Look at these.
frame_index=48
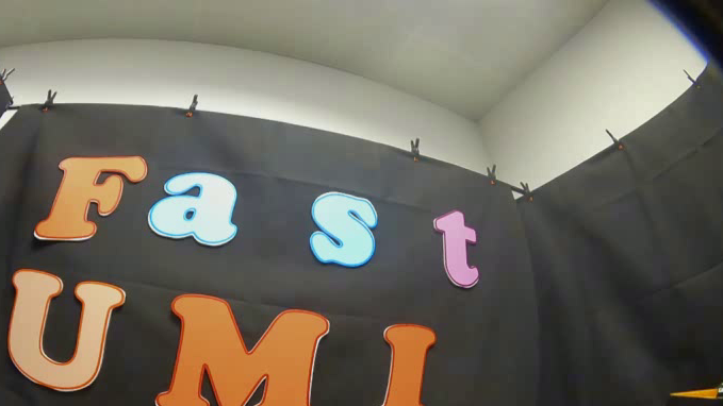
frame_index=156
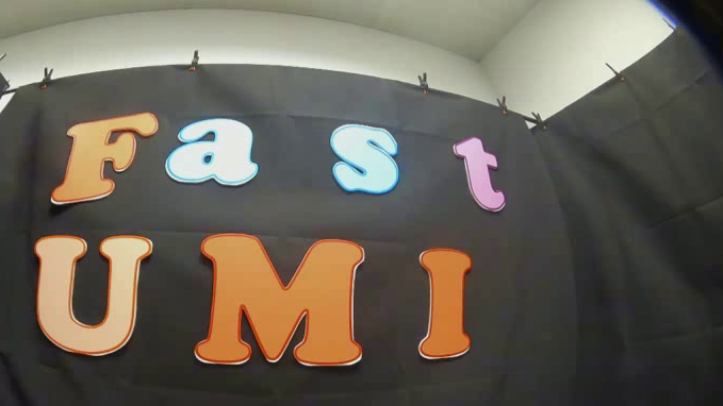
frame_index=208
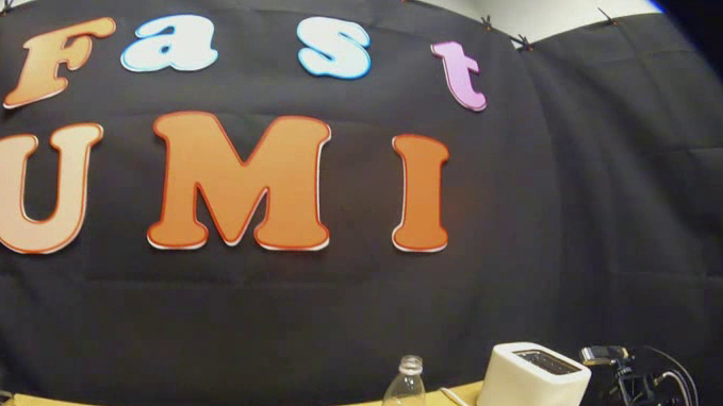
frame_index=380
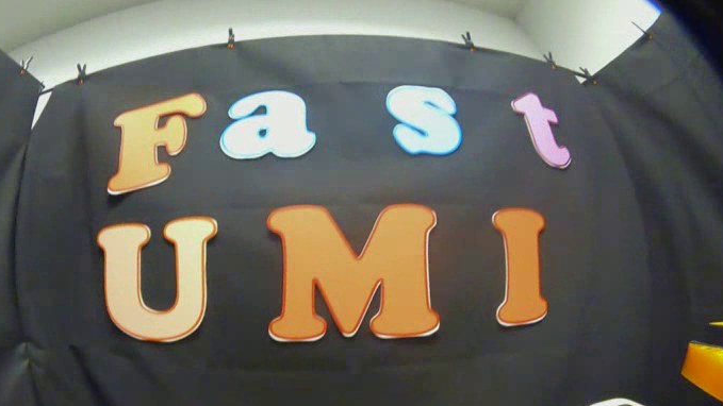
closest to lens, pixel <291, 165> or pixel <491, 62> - pixel <291, 165>
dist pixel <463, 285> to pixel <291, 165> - 449 mm
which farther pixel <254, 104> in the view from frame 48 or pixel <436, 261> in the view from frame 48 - pixel <254, 104> in the view from frame 48
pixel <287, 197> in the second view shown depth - 722 mm
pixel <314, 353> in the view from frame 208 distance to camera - 586 mm
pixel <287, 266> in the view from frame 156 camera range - 633 mm
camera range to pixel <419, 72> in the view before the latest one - 794 mm
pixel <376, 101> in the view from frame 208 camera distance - 718 mm
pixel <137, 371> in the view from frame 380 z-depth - 526 mm
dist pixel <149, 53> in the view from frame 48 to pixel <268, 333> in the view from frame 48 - 2803 mm
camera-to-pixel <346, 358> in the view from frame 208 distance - 611 mm
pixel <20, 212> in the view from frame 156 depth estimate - 491 mm
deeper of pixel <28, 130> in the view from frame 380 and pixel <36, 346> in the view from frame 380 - pixel <28, 130> in the view from frame 380
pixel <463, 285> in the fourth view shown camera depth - 637 mm
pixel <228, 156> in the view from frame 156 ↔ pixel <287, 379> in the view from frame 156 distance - 577 mm
